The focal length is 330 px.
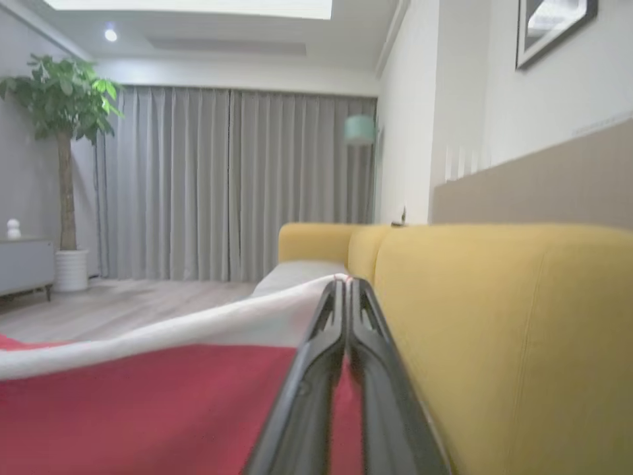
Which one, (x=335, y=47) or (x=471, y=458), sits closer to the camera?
(x=471, y=458)

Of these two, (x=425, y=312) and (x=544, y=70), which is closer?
(x=425, y=312)

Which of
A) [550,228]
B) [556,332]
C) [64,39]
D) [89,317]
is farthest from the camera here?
[64,39]

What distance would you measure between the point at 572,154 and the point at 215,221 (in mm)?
3363

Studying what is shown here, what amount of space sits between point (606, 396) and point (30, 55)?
13.042 ft

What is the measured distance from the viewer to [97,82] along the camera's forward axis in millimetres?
2939

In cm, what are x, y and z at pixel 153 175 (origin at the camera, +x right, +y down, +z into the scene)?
(-171.3, -64.2, 362.7)

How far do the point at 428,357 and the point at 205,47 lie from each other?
3675 millimetres

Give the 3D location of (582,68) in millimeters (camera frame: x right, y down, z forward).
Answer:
(874, -559, 1014)

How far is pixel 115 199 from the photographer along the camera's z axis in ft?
11.888

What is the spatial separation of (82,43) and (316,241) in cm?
300.6

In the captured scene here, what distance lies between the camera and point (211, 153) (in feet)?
11.890

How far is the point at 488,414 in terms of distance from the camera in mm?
445

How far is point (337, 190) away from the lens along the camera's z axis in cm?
362.6

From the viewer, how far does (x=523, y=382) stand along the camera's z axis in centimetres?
40.2

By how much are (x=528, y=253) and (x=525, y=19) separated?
54.95 inches

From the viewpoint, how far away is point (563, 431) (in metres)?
0.381

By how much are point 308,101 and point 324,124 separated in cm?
28.7

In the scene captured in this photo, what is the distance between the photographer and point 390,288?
3.777 ft

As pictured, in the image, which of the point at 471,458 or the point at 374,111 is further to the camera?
the point at 374,111

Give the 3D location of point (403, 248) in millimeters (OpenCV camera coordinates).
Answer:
(288, 36, 1054)

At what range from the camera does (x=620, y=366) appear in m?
0.373

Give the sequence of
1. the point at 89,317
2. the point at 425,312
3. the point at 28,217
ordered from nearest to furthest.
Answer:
the point at 425,312
the point at 89,317
the point at 28,217
